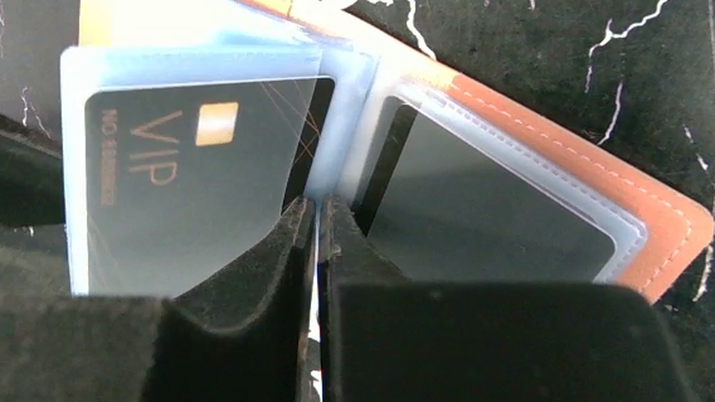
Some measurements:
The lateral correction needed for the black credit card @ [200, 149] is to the left.
